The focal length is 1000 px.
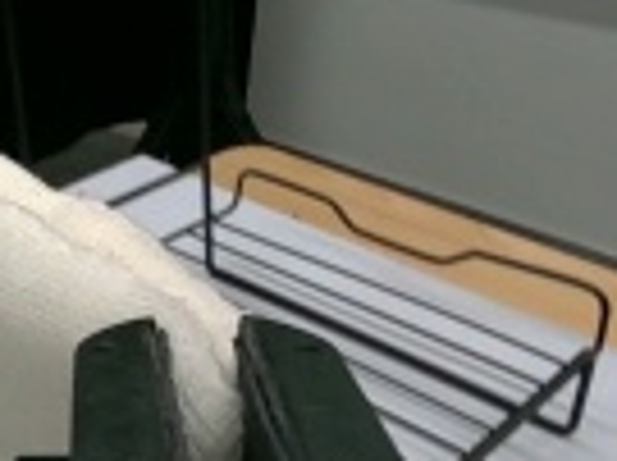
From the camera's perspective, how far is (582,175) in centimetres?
162.3

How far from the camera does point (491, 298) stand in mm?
537

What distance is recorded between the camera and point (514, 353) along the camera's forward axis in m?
0.465

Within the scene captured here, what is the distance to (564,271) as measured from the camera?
56.6 centimetres

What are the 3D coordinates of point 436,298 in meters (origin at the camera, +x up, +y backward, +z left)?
(-0.035, -0.505, -0.060)

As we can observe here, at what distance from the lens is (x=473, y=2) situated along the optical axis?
5.345 ft

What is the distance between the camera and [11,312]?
0.129 metres

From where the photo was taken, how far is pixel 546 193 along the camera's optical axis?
1.667 meters

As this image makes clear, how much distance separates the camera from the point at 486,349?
466 mm

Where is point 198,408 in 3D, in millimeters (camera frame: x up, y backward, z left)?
(-18, -97, 11)

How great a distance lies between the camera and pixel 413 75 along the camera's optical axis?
5.708ft

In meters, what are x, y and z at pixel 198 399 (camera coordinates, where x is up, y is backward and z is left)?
(-0.017, -0.097, 0.011)
